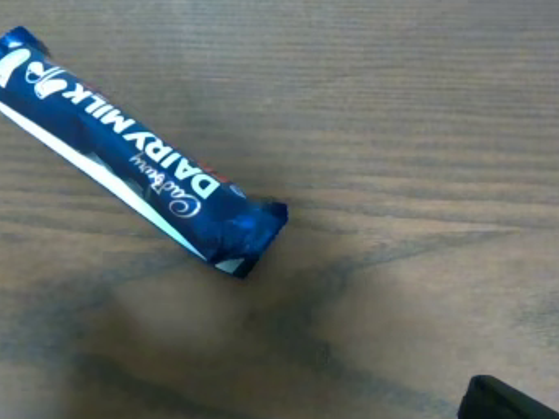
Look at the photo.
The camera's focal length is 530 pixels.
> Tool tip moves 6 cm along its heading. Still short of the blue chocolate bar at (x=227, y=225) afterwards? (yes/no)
yes
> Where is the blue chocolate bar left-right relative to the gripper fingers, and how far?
For the blue chocolate bar: 0.7 cm to the right.
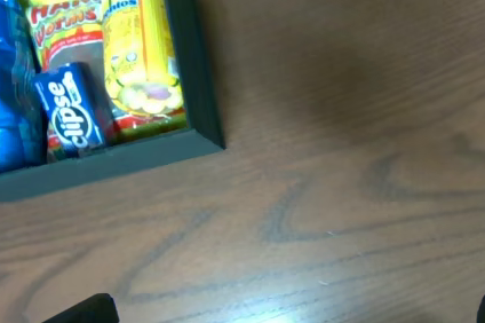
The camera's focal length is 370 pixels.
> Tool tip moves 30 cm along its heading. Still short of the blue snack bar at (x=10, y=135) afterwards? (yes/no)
no
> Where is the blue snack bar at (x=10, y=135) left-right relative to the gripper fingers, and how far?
For the blue snack bar at (x=10, y=135): 22.5 cm to the left.
